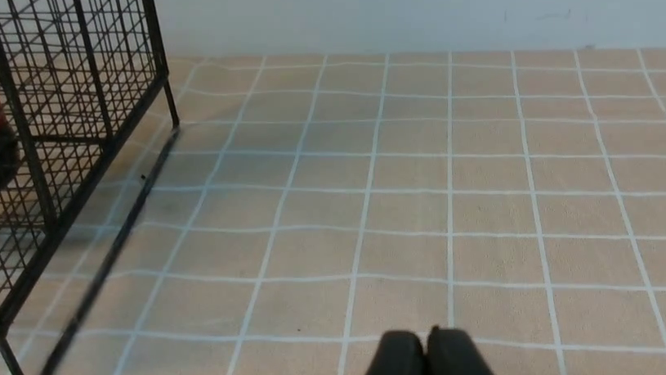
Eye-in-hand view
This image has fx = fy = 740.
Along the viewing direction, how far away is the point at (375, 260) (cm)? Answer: 40.1 cm
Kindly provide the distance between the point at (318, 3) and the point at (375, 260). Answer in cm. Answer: 26.8 cm
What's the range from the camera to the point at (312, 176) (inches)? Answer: 18.6 in
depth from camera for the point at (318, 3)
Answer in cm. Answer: 59.1 cm
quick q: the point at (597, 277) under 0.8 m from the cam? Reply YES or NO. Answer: YES
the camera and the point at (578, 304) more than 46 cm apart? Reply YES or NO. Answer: NO
